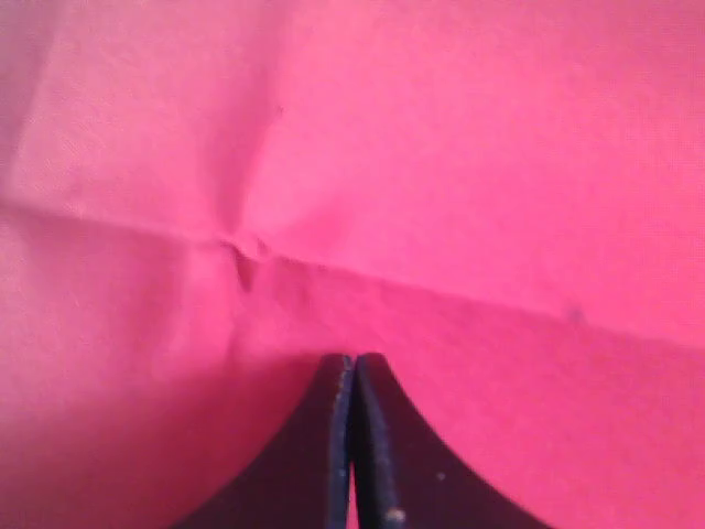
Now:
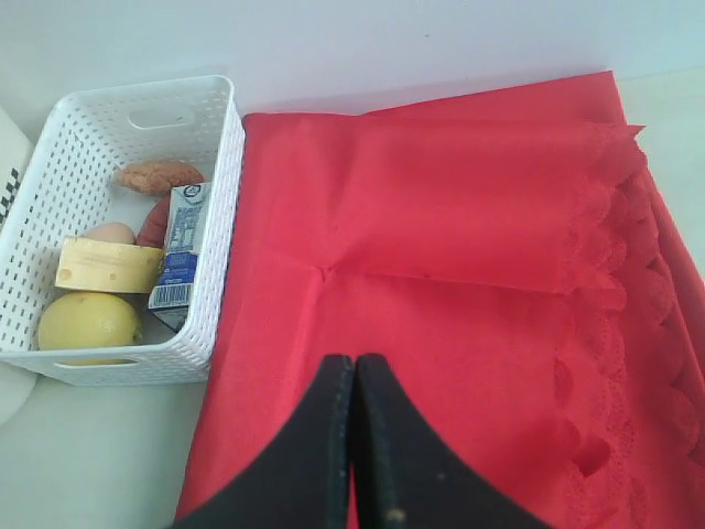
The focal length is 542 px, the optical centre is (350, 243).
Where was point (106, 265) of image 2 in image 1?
out of view
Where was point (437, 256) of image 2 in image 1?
out of view
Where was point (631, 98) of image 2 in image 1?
out of view
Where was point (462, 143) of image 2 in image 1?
out of view
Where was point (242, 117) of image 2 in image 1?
out of view
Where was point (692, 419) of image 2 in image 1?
out of view
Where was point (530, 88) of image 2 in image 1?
out of view
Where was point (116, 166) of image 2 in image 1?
out of view
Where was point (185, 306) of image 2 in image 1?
out of view
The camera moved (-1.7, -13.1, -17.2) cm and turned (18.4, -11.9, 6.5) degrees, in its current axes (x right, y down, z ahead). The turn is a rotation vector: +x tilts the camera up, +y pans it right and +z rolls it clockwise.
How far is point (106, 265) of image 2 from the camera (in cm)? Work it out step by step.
Match in image 1: out of view, so can't triangulate
Depth by eye ≈ 36.9 cm
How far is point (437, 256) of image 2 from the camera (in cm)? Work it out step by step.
Match in image 1: out of view, so can't triangulate
Depth by eye ≈ 37.2 cm
